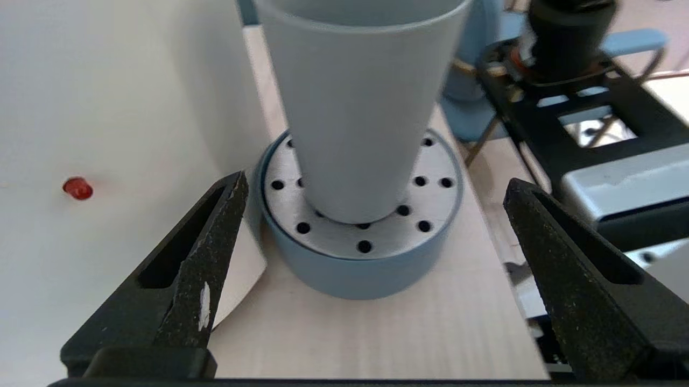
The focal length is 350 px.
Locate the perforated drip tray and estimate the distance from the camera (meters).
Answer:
(360, 244), 0.186 meters

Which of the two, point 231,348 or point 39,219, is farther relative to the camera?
point 231,348

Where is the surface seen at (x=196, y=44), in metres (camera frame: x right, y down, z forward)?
(-0.053, -0.055, 0.125)

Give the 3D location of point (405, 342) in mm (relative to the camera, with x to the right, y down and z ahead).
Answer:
(35, 83, 199)

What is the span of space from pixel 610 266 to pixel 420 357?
0.132 m

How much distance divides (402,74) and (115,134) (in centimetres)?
8.6

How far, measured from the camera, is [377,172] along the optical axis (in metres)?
0.152

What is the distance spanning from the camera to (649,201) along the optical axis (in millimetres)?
299

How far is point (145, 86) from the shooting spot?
99mm

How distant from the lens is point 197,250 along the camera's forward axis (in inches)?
3.45

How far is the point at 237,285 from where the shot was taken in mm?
187

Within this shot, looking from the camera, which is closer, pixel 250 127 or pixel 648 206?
pixel 250 127

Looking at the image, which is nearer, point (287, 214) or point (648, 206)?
point (287, 214)

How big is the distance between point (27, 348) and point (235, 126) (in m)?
0.117

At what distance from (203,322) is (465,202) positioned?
0.211 metres

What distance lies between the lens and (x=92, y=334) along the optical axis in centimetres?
6.8

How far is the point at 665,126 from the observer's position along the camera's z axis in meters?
0.349

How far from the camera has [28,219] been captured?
0.298 feet
